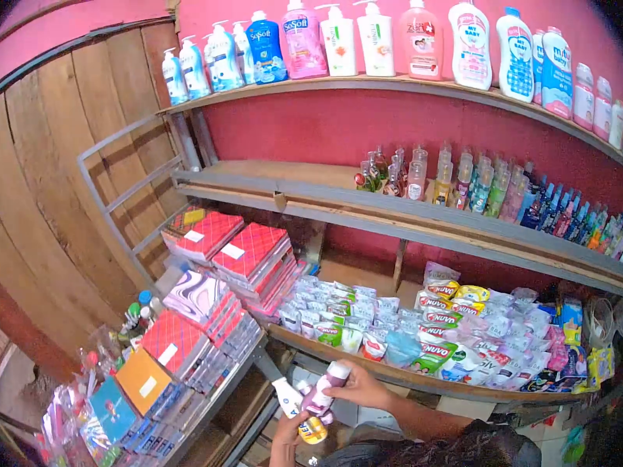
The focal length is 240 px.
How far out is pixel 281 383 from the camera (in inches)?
17.16

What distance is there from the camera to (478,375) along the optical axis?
51.3cm

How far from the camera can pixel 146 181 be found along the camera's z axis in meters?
0.87

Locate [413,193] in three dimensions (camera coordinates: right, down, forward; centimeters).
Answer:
(26.7, -10.3, 57.6)

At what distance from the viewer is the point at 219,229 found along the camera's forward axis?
34.98 inches

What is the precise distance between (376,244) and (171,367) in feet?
2.84

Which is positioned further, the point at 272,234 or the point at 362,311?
the point at 272,234

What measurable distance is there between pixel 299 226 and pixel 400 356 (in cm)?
69.2

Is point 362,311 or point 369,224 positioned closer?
point 369,224

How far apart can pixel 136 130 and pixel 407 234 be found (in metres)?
1.15

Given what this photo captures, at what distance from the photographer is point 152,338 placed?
59.1cm

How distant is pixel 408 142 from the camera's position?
71.5 cm

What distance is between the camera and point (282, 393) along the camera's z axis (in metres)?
0.42

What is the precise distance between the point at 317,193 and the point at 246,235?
391 millimetres

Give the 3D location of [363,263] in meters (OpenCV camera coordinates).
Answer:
(0.224, 0.127, 0.999)

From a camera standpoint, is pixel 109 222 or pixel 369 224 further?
pixel 109 222

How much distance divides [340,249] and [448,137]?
64.4 centimetres

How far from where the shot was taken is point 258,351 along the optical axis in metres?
0.84

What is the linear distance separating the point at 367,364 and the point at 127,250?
108.5 centimetres

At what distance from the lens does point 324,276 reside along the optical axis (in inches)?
43.08

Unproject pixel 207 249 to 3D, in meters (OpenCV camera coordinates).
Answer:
(-0.366, 0.057, 0.789)
